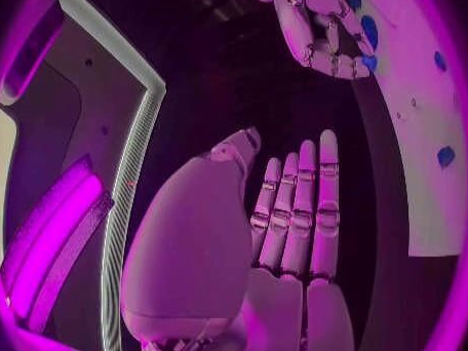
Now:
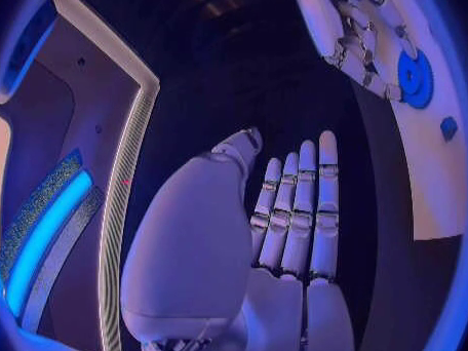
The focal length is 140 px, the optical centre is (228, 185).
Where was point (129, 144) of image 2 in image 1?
[136, 145]
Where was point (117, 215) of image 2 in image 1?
[121, 216]
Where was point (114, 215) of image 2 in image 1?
[118, 216]
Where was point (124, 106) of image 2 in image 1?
[130, 108]
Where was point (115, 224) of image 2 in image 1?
[119, 226]
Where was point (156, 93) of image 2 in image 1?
[162, 96]
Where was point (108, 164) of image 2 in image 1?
[113, 165]
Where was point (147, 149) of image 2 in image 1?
[152, 151]
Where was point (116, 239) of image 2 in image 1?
[120, 241]
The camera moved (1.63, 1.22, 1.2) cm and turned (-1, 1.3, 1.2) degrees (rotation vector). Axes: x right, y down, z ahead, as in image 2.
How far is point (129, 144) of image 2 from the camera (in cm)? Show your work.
In image 1: (136, 145)
Lens distortion: too large to triangulate
Depth: about 131.1 cm
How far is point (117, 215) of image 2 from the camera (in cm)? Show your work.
In image 1: (121, 216)
Lens distortion: too large to triangulate
Depth: about 119.6 cm
